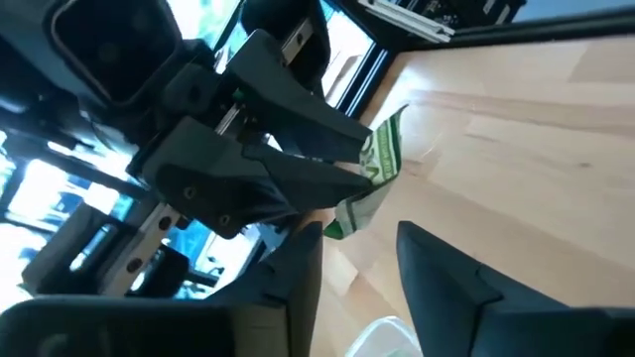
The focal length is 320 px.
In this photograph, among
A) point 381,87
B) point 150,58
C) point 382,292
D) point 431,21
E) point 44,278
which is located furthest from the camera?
point 381,87

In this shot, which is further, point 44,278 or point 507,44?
point 507,44

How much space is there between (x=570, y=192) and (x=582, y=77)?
0.376 ft

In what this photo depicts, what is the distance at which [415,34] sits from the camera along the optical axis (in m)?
0.49

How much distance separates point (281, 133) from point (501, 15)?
2.107ft

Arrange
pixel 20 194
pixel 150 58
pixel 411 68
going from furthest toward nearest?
pixel 20 194
pixel 411 68
pixel 150 58

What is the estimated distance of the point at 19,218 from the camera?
2573 millimetres

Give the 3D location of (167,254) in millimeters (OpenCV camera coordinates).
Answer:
(-77, 36, 161)

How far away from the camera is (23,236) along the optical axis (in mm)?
2602

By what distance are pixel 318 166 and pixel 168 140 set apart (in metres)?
0.06

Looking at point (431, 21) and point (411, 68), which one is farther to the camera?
point (411, 68)

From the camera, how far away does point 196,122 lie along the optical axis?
0.13m

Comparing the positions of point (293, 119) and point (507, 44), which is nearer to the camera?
point (293, 119)

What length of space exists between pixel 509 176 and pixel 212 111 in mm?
282

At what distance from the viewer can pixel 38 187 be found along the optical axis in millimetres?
2577

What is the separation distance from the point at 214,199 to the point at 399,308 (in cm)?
27.3

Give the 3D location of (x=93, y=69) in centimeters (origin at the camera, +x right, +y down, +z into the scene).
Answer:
(-8.9, -4.4, 12.5)

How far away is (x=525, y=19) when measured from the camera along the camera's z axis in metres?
0.37

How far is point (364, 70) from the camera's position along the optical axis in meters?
0.58

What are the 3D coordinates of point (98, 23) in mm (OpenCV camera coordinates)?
(-81, -58, 117)

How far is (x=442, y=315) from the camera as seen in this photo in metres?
0.07

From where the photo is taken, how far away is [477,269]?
2.76 inches

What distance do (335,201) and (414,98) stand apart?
0.39 meters
